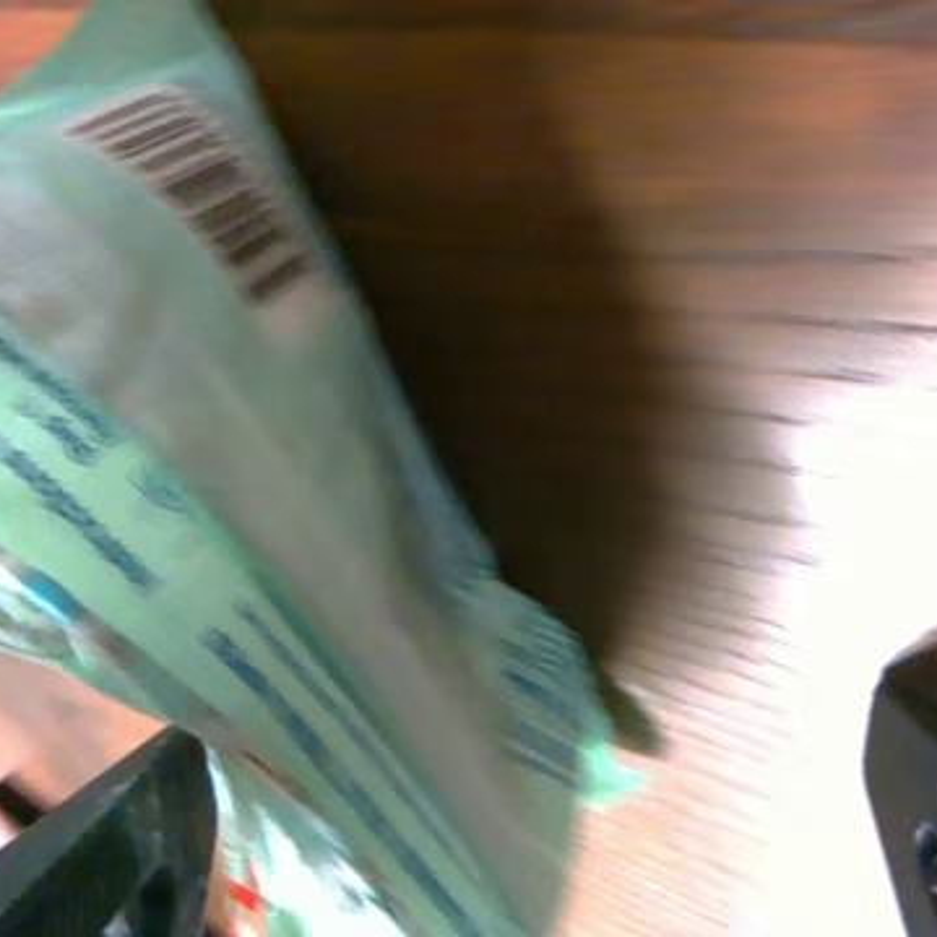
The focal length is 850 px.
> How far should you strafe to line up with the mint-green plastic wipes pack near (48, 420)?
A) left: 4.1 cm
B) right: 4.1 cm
A
